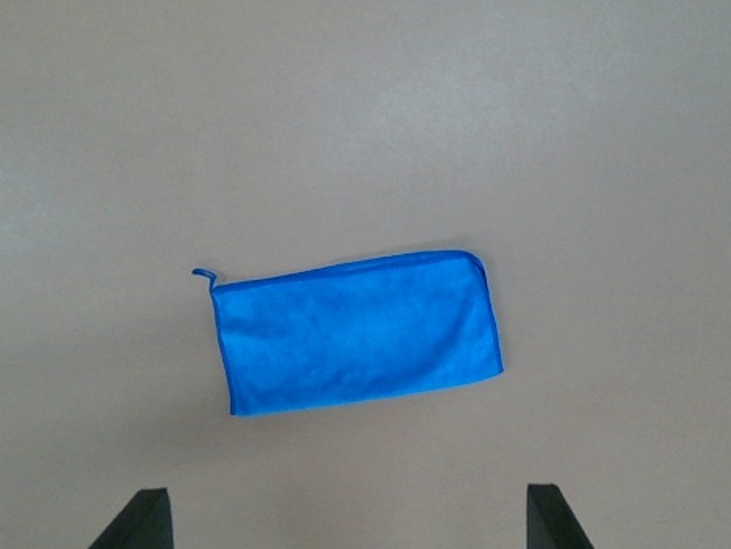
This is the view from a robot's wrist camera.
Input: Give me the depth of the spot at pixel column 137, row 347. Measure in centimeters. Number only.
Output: 65.8
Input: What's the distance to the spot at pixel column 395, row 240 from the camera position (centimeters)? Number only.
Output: 63.3
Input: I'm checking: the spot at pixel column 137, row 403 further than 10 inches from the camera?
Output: yes
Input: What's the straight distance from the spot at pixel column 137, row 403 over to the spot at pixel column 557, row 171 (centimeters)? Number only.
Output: 51.5
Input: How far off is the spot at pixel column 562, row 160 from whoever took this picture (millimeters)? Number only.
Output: 614
